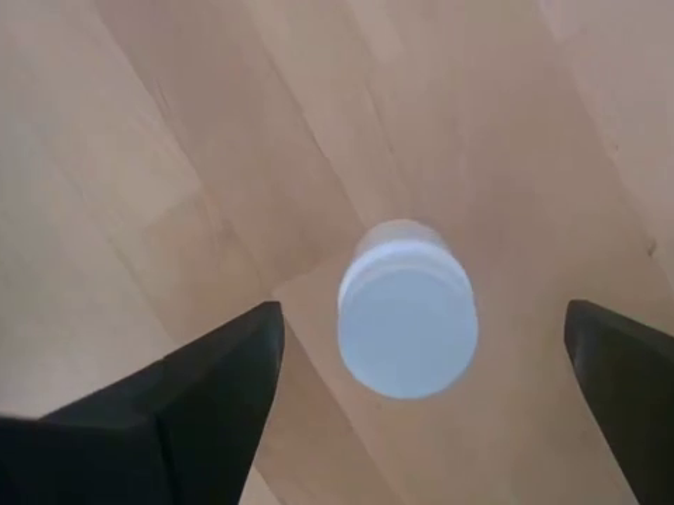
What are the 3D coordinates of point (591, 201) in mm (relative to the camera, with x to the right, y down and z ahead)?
(102, -20, 172)

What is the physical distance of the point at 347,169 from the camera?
0.593 feet

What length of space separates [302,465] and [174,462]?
0.521 feet

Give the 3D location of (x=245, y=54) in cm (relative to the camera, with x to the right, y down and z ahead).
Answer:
(-3.5, -7.6, 17.7)

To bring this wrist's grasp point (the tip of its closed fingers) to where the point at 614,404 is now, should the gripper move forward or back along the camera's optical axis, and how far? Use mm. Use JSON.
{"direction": "back", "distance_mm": 25}

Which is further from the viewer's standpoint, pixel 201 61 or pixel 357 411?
pixel 357 411

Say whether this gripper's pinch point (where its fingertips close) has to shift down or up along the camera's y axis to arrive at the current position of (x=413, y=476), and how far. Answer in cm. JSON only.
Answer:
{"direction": "down", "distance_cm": 8.4}

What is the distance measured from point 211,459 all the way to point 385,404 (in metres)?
0.13

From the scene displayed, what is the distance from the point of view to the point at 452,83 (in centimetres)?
17.0

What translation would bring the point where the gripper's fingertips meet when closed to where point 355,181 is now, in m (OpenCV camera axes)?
(-0.012, -0.047, 0.074)

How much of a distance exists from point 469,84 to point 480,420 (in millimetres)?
141

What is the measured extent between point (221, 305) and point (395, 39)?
0.13 metres

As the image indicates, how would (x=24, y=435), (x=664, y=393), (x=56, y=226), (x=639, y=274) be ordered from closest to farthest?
(x=24, y=435)
(x=664, y=393)
(x=639, y=274)
(x=56, y=226)

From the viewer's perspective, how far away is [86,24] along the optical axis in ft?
0.59

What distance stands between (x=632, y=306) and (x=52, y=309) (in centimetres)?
24.7

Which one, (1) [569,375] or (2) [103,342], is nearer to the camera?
(1) [569,375]

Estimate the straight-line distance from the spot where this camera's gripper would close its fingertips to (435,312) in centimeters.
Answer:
0.6

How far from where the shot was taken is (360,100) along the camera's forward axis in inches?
6.90

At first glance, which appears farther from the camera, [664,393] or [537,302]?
[537,302]

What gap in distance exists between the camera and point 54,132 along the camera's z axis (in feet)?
0.63

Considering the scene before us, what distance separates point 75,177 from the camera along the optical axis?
0.636ft

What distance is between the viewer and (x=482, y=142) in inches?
6.81

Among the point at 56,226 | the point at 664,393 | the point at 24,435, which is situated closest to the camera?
the point at 24,435

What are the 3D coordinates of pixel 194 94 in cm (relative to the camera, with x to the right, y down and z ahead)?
(-5.5, -6.2, 18.2)

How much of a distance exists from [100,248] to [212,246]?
0.158 ft

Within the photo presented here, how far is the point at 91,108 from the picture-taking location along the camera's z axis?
0.615 ft

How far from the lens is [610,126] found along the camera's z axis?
166mm
